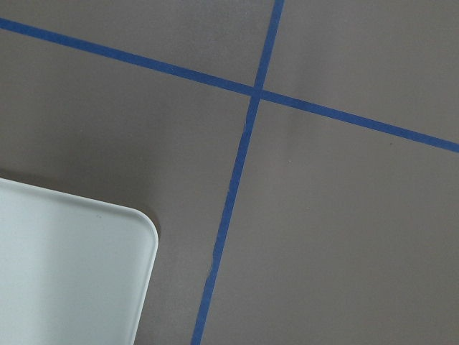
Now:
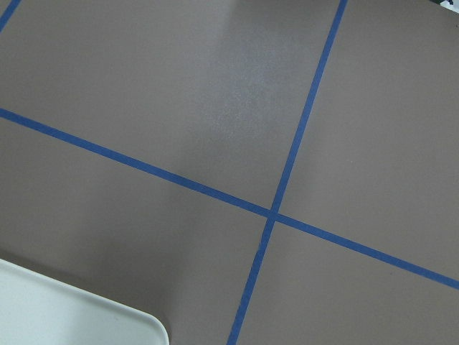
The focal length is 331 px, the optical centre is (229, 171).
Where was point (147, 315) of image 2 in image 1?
[131, 210]
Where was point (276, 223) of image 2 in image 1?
[261, 101]
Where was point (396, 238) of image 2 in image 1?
[396, 105]
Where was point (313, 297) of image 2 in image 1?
[306, 176]
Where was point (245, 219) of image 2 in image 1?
[226, 100]
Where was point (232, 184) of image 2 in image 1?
[206, 61]
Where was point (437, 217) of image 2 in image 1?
[442, 78]
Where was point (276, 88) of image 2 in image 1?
out of view
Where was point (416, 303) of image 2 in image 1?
[416, 172]
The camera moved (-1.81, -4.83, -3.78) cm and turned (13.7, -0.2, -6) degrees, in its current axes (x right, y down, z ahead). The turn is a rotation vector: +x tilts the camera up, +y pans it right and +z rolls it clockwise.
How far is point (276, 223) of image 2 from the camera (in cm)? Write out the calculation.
Same point in image 1: (261, 101)
Lens distortion: small
Corrected for the turn = (261, 101) rotated by (-13.7, 0.2, 6) degrees = (264, 185)
Disparity in y = 185 - 223 = -38 px
Pixels from centre = 185 - 171 = 14 px
Depth = (focal length * move down - pixels from centre * move ahead) / disparity = (331 * (-4.83) - 14 * (-3.78)) / (-38) = (-1598.73 - (-52.92)) / (-38) = -1545.81 / (-38) = 40.7 cm
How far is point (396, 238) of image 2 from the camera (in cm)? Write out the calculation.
Same point in image 1: (396, 105)
Lens distortion: small
Corrected for the turn = (396, 105) rotated by (-13.7, 0.2, 6) degrees = (397, 202)
Disparity in y = 202 - 238 = -36 px
Pixels from centre = 202 - 171 = 31 px
Depth = (focal length * move down - pixels from centre * move ahead) / disparity = (331 * (-4.83) - 31 * (-3.78)) / (-36) = (-1598.73 - (-117.18)) / (-36) = -1481.55 / (-36) = 41.2 cm
